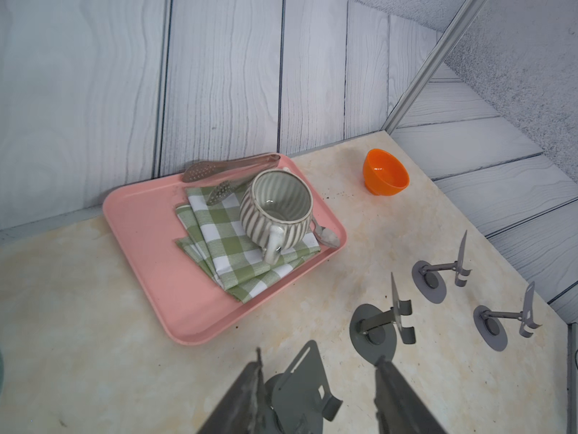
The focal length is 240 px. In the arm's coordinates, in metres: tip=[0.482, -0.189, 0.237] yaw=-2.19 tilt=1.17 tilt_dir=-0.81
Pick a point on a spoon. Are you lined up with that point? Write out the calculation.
Spoon: pixel (325, 234)
Where the gripper would land if it went straight down: (230, 409)
Error right in the picture ~ 0.111 m
Error up in the picture ~ 0.232 m
Picture right, in the arm's axes = (cos(yaw), sin(yaw)) = (cos(-2.19), sin(-2.19)) = (-0.580, -0.814)
Picture up, in the arm's axes = (-sin(yaw), cos(yaw)) = (0.814, -0.580)
Move = error right * picture right + error up * picture up = 0.111 * (-0.580, -0.814) + 0.232 * (0.814, -0.580) = (0.124, -0.225) m
New position = tip + move = (0.482, -0.189) + (0.124, -0.225) = (0.606, -0.414) m
Length of the move = sqrt(0.124**2 + (-0.225)**2) = 0.257 m
Lined up (within 0.02 m)? 0.257 >= 0.02, so no
